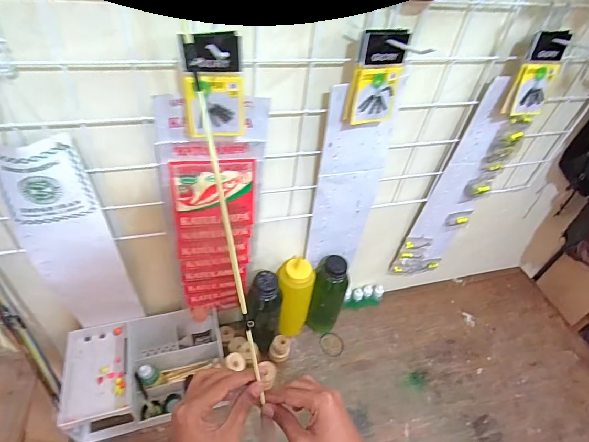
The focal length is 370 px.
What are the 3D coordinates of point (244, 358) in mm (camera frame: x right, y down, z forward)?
(-84, 230, 622)

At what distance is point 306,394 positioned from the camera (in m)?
0.40

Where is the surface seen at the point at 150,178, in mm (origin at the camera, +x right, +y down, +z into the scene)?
(-178, -53, 461)

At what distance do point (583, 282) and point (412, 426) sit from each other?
52.6cm

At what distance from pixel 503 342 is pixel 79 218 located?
0.80 metres

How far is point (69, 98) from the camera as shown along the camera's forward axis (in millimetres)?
357

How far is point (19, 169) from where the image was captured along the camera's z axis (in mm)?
347

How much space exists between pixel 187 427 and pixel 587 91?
68.7 cm

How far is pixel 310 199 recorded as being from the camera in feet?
1.78

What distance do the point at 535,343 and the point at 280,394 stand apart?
0.63 m

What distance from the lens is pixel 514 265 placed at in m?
0.91

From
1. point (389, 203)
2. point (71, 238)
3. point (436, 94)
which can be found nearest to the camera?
point (71, 238)

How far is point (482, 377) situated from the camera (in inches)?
28.25

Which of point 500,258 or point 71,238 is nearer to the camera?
point 71,238

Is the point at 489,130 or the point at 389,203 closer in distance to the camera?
the point at 489,130

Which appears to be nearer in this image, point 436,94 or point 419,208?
point 436,94

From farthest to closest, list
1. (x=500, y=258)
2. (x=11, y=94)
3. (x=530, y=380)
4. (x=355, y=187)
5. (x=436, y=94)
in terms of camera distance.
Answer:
(x=500, y=258)
(x=530, y=380)
(x=355, y=187)
(x=436, y=94)
(x=11, y=94)

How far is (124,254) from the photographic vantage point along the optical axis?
52.4 centimetres

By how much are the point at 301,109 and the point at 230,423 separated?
345mm

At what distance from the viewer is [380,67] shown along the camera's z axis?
387 mm

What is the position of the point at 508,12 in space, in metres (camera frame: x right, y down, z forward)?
(0.242, -0.236, 0.419)

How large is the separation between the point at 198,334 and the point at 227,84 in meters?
0.44

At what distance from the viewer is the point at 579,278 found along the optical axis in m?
0.84
